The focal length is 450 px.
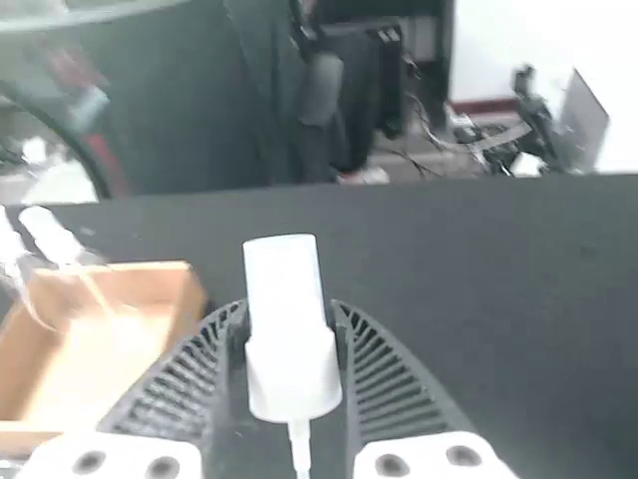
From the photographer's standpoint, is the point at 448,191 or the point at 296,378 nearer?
the point at 296,378

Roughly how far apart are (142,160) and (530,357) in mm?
564

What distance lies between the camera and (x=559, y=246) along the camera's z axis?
0.386 m

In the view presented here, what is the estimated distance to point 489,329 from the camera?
1.153 ft

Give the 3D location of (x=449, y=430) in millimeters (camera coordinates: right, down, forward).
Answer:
(25, 36, 83)

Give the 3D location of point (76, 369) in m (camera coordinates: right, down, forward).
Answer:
(-0.210, 0.119, 0.402)

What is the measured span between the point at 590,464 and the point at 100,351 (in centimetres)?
39.0

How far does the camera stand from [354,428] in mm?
86

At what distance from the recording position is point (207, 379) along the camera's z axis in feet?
0.320

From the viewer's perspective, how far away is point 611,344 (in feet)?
1.065

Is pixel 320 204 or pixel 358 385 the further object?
pixel 320 204

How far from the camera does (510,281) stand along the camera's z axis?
0.375 m

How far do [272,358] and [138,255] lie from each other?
0.416 m

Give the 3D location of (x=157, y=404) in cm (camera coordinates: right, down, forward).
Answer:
(-3.1, 3.3, 9.0)

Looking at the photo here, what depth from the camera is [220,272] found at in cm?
44.7

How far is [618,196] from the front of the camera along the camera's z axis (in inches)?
16.00

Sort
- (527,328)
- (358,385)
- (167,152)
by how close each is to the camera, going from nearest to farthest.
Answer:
(358,385), (527,328), (167,152)

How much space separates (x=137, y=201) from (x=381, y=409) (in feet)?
1.714

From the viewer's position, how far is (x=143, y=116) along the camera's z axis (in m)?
0.623

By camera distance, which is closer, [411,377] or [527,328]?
[411,377]

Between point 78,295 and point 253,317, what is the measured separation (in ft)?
1.251

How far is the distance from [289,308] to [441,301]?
0.286 meters

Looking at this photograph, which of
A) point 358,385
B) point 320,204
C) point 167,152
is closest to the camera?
point 358,385
